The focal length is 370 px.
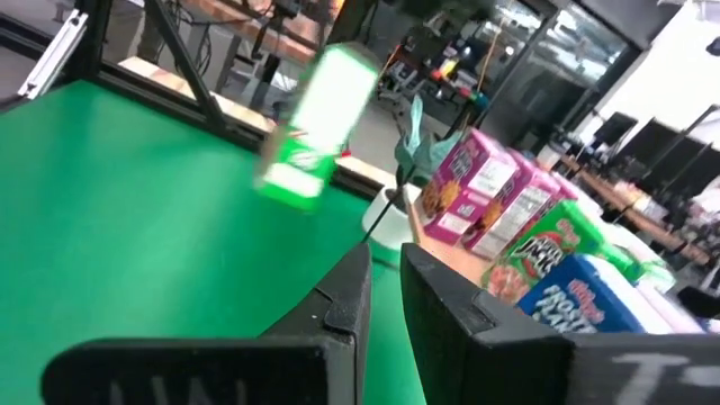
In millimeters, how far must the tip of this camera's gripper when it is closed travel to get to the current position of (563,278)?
183

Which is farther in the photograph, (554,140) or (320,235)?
(554,140)

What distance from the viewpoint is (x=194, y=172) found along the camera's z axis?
0.56m

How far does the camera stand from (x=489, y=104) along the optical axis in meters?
4.86

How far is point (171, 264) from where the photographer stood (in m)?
0.41

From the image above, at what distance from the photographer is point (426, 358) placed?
8.2 centimetres

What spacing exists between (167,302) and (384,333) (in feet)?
0.87

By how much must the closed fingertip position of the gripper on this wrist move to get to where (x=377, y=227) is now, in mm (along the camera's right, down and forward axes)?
(22, 29, 544)

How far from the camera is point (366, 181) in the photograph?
2.671 ft

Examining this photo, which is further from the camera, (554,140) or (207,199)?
(554,140)

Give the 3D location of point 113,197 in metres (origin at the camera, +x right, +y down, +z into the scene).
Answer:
(-0.296, -0.004, 0.439)

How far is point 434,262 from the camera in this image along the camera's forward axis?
9.3 centimetres

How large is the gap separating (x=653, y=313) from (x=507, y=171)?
0.685 ft

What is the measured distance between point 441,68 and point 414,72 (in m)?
0.33

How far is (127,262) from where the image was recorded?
381 millimetres

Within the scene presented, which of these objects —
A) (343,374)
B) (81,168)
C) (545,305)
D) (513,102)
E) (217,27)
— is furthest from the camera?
(513,102)

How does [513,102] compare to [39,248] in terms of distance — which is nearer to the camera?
[39,248]

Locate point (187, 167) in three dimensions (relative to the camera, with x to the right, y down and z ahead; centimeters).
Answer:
(-26.1, -5.2, 55.8)

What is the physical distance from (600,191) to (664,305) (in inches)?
147.68

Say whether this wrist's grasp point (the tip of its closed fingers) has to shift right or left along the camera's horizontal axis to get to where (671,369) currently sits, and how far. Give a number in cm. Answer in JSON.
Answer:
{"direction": "right", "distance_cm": 2.0}

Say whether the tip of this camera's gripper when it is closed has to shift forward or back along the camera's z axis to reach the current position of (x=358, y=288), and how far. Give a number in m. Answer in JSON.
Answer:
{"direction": "back", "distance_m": 0.032}

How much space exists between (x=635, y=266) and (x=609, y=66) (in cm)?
558.5

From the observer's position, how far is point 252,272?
0.46 metres

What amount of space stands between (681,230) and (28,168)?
400.4 centimetres

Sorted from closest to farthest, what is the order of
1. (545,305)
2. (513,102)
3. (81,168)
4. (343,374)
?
(343,374), (545,305), (81,168), (513,102)

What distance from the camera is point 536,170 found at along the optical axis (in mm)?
418

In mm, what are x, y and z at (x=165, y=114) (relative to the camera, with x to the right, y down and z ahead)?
(-341, -153, 647)
